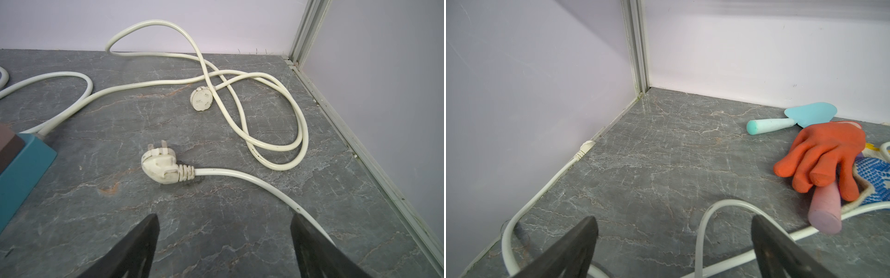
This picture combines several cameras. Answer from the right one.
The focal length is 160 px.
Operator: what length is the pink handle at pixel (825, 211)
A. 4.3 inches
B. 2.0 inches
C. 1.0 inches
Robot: B
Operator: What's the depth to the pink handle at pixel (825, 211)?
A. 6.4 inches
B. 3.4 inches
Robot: A
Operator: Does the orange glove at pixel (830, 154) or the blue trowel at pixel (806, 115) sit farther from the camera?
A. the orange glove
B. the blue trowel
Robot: B
